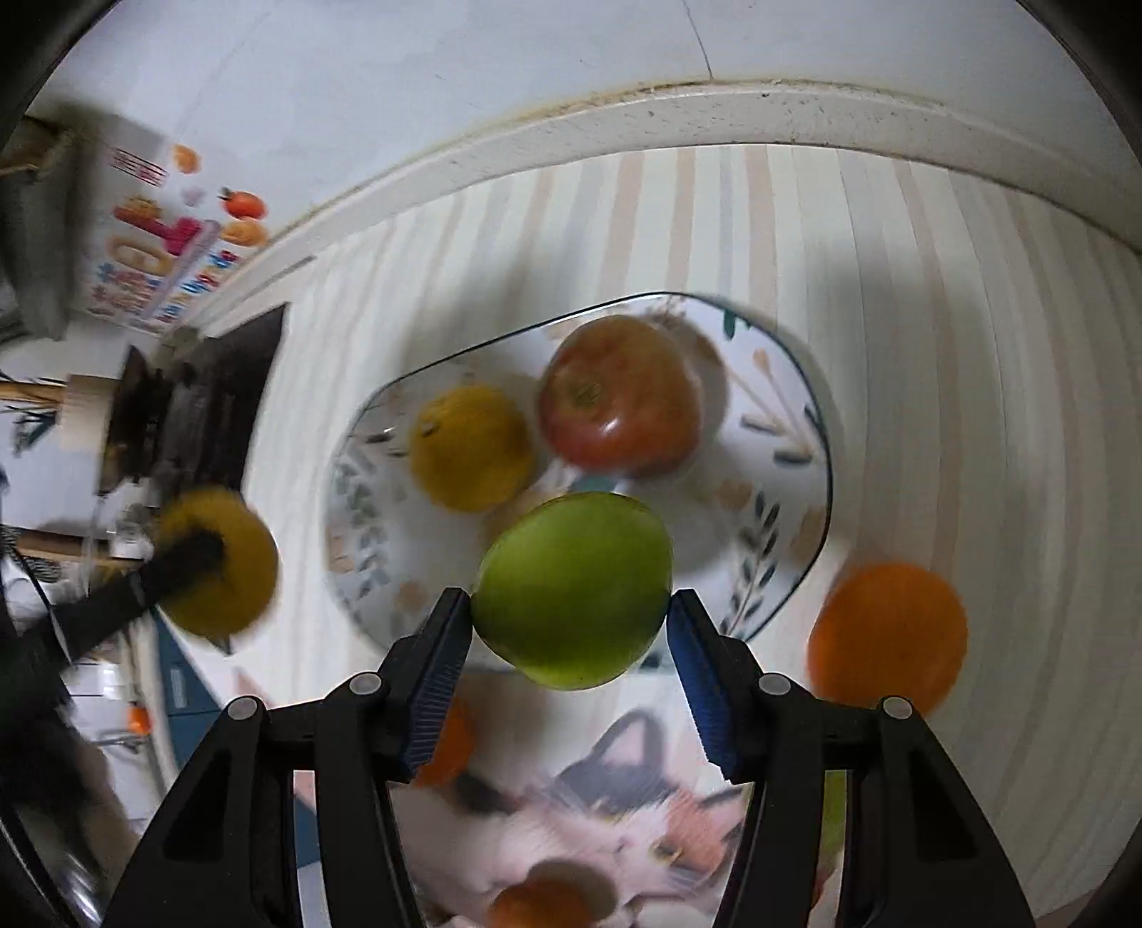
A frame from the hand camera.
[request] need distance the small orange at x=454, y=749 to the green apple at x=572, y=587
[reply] 0.153 m.
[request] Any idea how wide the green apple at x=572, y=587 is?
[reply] 0.049 m.
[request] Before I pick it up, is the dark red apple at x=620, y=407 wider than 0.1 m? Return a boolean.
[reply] False
